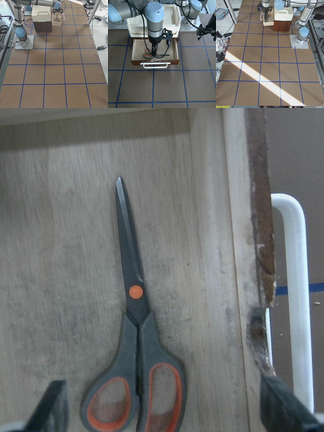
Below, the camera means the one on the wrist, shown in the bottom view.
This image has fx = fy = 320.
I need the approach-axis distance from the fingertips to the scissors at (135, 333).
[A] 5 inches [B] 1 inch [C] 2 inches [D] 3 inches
[D] 3 inches
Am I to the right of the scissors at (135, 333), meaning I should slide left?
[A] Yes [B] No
[A] Yes
